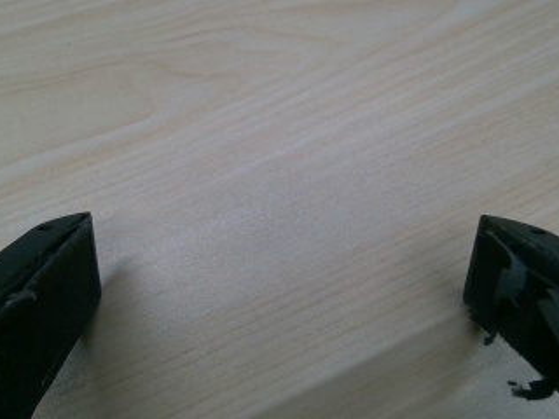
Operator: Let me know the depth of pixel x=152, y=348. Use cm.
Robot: The camera is 9.1 centimeters from pixel x=152, y=348.
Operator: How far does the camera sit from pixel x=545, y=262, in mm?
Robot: Around 72 millimeters.
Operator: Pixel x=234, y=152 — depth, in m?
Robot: Pixel x=234, y=152 sits about 0.117 meters away.
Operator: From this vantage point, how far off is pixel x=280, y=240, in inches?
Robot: That's 4.2 inches.
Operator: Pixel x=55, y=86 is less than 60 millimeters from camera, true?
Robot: No
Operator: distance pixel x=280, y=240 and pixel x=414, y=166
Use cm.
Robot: About 4.8 centimeters apart.
